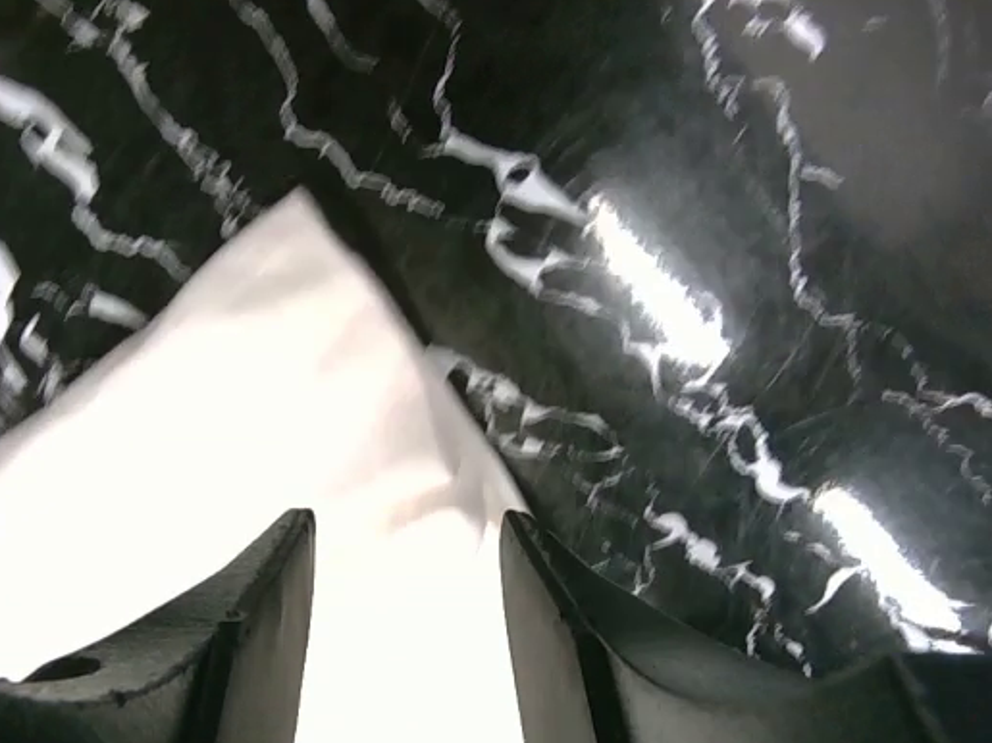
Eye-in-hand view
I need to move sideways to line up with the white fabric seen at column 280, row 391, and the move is 40 mm left.
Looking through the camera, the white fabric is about 235 mm away.
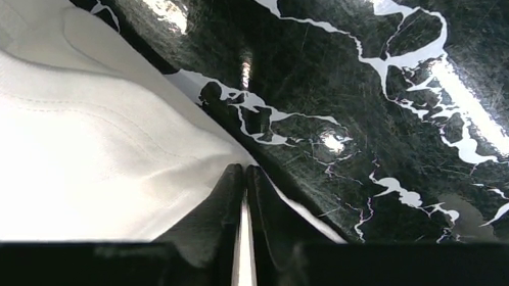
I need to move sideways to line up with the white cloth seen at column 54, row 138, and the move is 64 mm left.
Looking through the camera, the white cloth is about 135 mm away.
